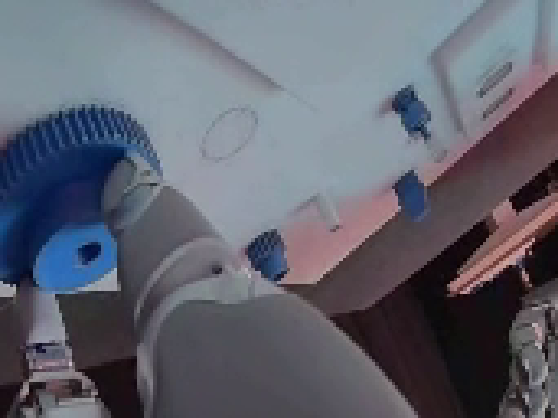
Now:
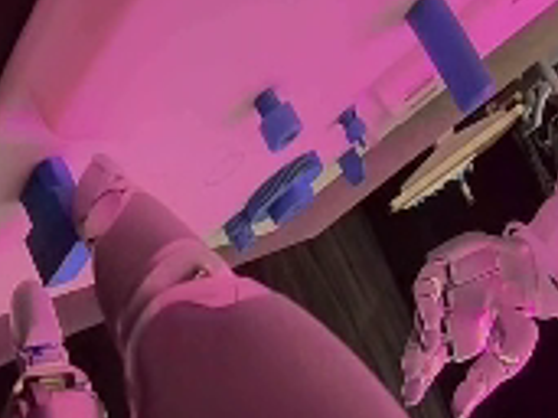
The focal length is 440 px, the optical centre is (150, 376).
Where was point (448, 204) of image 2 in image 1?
[509, 292]
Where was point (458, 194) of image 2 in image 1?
[518, 282]
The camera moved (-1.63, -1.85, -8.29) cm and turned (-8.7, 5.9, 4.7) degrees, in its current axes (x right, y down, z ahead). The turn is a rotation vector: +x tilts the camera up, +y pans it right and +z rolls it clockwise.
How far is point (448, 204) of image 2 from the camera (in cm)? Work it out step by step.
Same point in image 1: (509, 292)
Lens distortion: too large to triangulate
Depth by eye ≈ 200.6 cm
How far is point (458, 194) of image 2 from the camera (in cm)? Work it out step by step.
Same point in image 1: (518, 282)
Lens distortion: too large to triangulate
Depth by eye ≈ 196.6 cm
